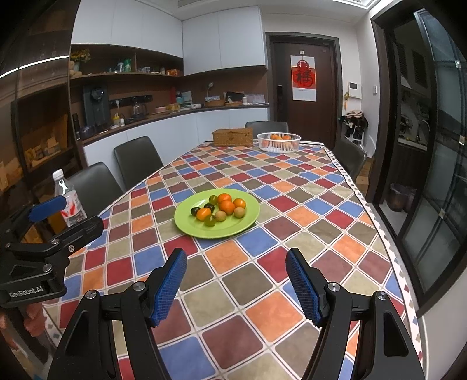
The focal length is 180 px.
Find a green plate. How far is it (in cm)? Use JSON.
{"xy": [185, 221], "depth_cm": 43.7}
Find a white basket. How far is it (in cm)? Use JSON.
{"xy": [271, 145], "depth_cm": 91.4}
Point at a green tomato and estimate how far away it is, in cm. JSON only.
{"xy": [210, 221], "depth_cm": 42.0}
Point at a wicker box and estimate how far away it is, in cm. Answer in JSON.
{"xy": [242, 136], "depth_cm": 107.7}
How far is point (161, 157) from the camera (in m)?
1.530
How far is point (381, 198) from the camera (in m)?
1.612
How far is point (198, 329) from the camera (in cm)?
21.4
